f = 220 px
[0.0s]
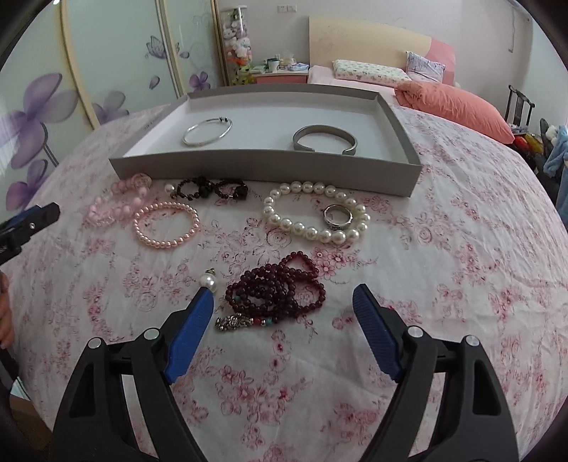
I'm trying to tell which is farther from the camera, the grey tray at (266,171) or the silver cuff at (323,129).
The silver cuff.
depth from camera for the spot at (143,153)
243 mm.
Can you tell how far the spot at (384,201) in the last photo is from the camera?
167 mm.
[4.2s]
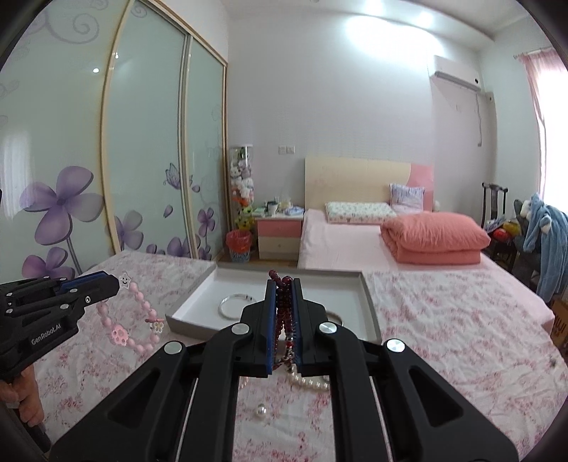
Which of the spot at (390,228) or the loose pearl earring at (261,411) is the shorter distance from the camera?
The loose pearl earring at (261,411).
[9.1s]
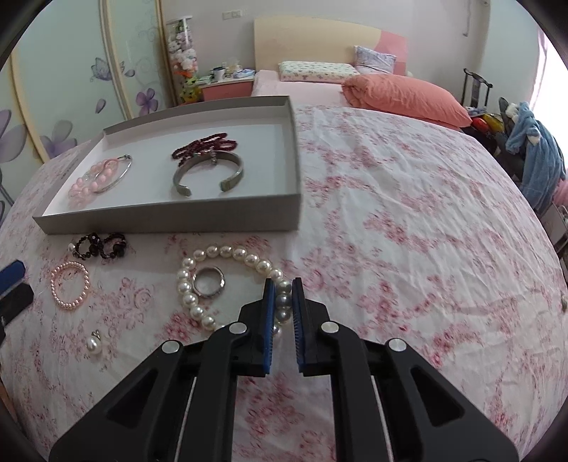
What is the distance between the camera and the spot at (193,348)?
71 mm.
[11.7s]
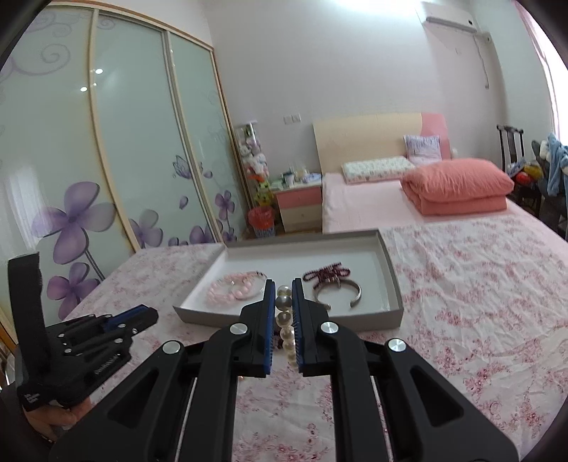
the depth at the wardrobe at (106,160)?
768 mm.
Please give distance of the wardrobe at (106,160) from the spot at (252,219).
1499 mm.
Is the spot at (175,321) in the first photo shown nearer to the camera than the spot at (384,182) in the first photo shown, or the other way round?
The spot at (175,321) in the first photo shown.
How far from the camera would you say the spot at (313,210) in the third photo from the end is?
2282 mm.
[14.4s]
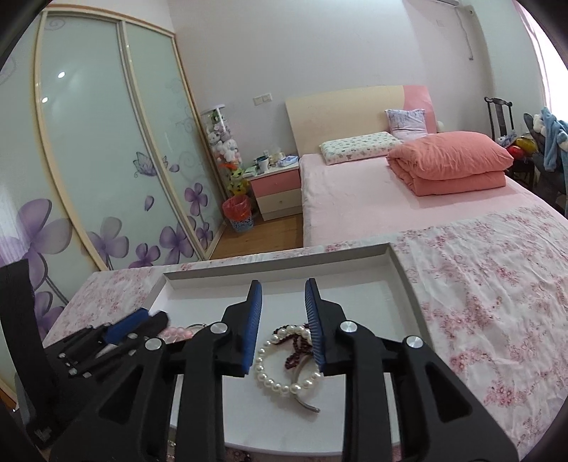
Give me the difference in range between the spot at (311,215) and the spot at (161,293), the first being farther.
771 mm.
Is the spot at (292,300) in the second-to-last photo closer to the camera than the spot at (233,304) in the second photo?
Yes.
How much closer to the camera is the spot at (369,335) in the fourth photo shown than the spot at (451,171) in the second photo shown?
1783 mm.
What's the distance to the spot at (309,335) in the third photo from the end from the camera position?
77 mm.
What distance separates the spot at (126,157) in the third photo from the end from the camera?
227 mm.
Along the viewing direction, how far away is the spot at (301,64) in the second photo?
1920 mm.
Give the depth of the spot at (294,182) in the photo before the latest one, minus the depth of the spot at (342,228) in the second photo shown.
387 mm.
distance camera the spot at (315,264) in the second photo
1203 mm.
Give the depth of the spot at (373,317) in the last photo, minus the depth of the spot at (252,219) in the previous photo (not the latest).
-1948 mm.
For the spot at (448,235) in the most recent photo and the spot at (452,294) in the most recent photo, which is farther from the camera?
The spot at (448,235) in the most recent photo.
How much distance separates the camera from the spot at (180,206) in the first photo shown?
172 mm.
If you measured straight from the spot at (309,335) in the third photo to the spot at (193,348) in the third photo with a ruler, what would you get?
45 mm.
